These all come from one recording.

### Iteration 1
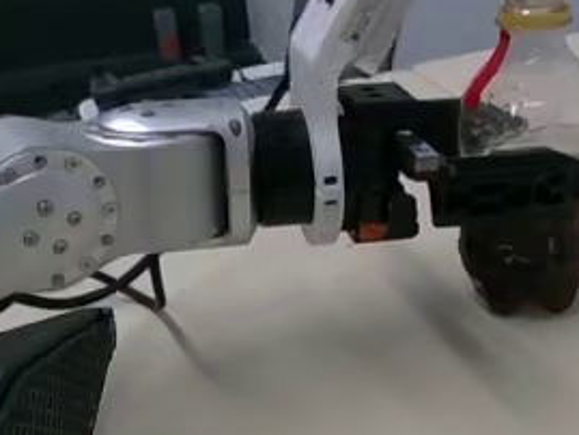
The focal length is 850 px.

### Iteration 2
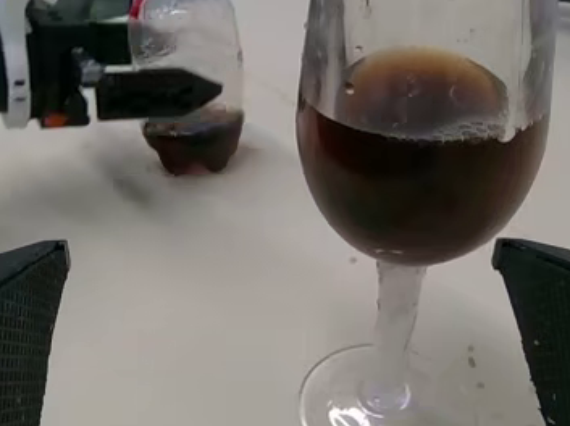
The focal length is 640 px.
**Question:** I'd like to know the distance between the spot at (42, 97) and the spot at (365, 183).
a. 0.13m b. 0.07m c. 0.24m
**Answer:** c

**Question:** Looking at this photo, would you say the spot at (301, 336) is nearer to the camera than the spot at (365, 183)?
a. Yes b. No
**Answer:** b

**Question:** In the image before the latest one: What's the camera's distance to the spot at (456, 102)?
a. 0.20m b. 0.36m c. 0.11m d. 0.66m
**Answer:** b

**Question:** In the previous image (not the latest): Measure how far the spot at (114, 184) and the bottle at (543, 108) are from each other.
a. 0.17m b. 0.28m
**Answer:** a

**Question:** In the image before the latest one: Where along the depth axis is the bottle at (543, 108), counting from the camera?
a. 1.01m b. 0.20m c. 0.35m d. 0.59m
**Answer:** c

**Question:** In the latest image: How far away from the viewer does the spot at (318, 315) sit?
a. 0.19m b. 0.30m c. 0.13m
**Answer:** b

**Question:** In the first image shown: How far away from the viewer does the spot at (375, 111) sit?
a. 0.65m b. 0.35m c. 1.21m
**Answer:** b

